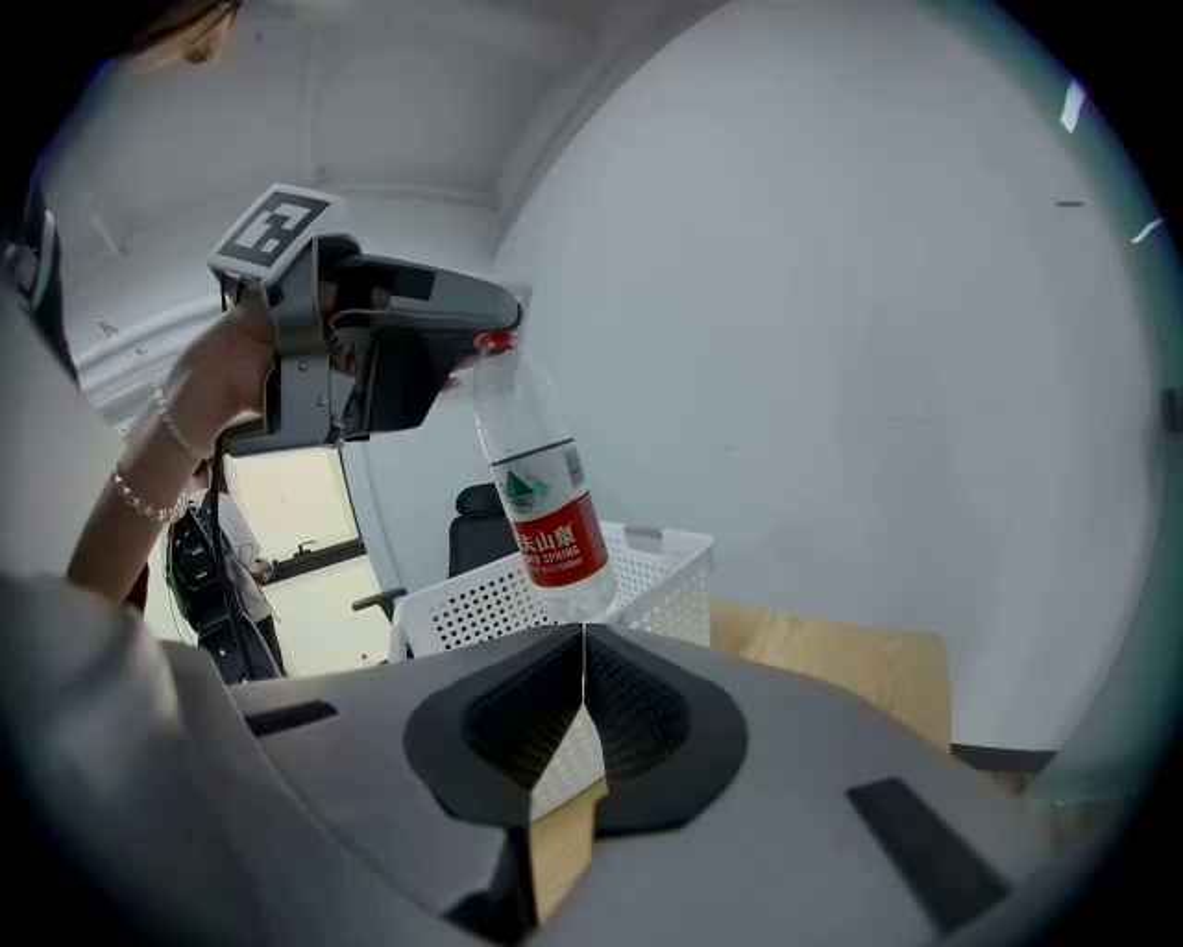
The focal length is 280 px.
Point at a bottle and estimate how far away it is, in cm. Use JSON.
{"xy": [527, 442], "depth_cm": 16.3}
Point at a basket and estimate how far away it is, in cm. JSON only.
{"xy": [474, 609], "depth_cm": 37.3}
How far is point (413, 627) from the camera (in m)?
0.31
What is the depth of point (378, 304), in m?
0.11
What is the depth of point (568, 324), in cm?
117.9
